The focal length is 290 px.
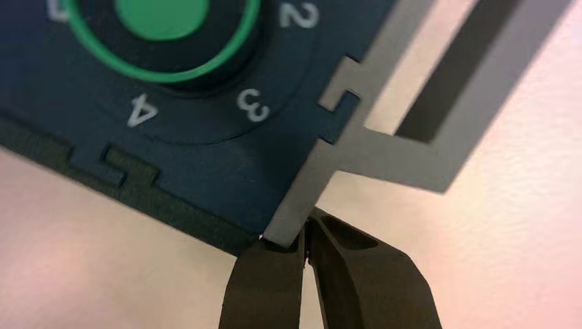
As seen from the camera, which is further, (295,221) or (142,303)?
(142,303)

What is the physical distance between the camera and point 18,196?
17.6 centimetres

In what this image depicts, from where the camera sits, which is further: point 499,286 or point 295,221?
point 499,286

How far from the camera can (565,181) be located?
19.3 centimetres

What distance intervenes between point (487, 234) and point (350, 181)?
10.4 centimetres

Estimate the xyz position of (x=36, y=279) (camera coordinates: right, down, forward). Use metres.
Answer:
(-0.161, 0.073, 0.186)

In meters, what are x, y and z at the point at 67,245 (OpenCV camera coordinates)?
(-0.139, 0.050, 0.183)

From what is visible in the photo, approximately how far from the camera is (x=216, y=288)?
0.19 metres

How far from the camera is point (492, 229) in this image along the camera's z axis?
0.644 ft

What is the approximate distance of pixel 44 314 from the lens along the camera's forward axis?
0.19 metres

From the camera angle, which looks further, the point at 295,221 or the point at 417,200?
the point at 417,200

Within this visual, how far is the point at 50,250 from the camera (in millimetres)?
183

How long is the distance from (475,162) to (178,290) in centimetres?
21.2

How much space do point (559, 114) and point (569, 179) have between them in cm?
4.5

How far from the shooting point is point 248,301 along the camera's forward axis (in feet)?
0.23

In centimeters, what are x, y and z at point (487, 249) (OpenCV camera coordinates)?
(13.8, 5.8, 19.9)

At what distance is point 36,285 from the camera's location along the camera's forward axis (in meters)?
0.19

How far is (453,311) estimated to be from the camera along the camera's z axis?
206mm

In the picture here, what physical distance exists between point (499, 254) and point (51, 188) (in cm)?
29.6

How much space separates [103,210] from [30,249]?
0.05 metres

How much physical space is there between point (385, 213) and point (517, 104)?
10.7cm
